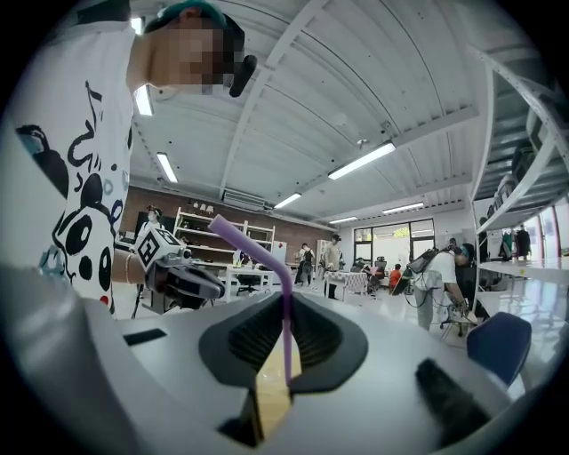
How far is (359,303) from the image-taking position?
297.8cm

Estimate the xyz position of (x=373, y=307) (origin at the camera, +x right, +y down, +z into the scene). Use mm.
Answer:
(2126, 1994, 2632)

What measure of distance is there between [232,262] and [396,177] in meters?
5.366

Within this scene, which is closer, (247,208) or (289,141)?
(289,141)

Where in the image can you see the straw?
(285, 328)

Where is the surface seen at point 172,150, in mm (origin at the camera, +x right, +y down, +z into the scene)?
(-2513, -1675, 2211)

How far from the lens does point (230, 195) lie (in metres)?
4.053

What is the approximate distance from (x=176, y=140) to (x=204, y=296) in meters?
3.262

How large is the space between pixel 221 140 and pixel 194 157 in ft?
3.338

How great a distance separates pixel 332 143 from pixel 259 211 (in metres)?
3.731

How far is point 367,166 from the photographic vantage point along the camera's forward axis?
7.938 feet

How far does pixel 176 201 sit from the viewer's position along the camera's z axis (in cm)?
380.6

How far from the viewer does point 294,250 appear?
18.557ft

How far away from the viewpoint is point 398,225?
169.57 inches

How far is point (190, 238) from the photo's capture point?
3836mm

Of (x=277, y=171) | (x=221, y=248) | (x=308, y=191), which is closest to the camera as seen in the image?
(x=277, y=171)

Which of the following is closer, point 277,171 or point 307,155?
point 307,155

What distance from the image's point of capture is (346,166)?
2006 mm
